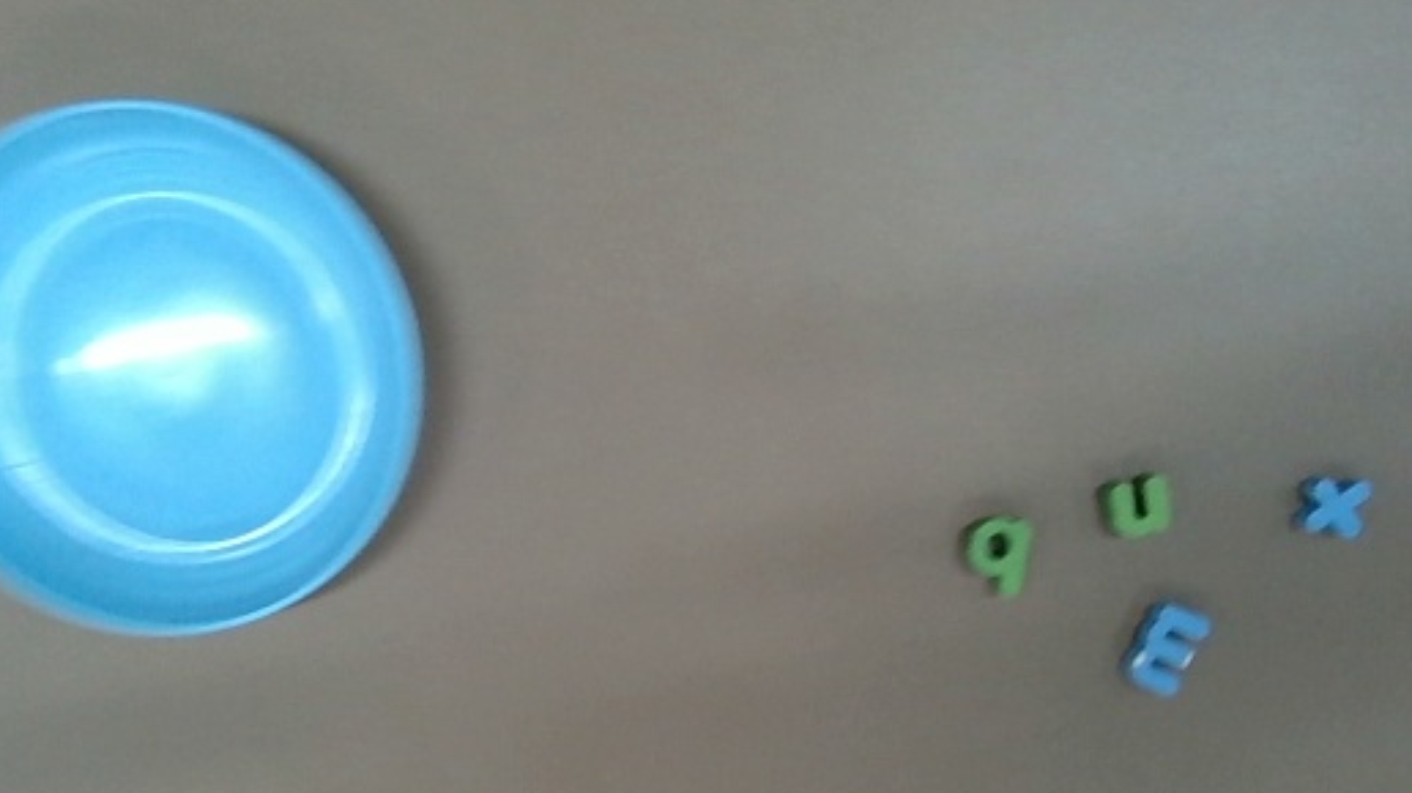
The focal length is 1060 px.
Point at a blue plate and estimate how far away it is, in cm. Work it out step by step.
Pixel: (154, 373)
Endpoints: (147, 105), (147, 630)
Apparent size = 630 - 105 = 525 px
Actual size ~ 19.8 cm
Depth = focal length * actual size / apparent size = 1060 * 19.8 / 525 = 40.0 cm
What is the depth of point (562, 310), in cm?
42.2
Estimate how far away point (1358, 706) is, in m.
0.47
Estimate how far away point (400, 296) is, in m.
0.39
